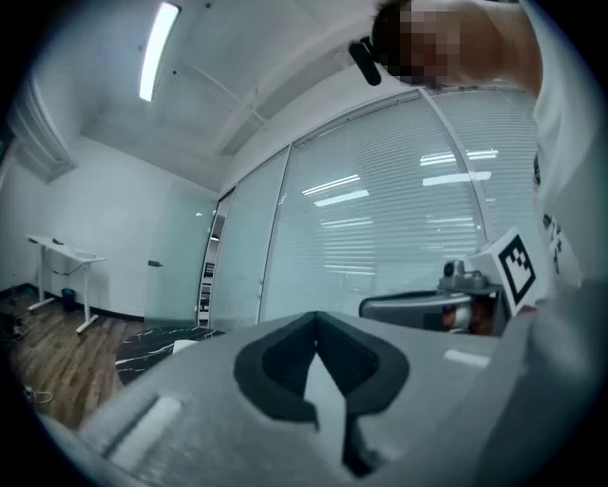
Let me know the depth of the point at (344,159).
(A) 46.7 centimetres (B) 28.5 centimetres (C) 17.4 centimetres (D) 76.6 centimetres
(D)
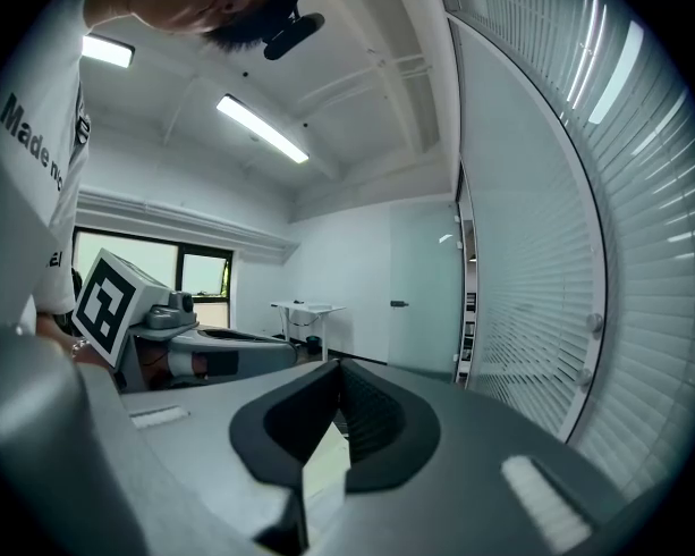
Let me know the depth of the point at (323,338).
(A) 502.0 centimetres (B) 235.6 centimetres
(B)
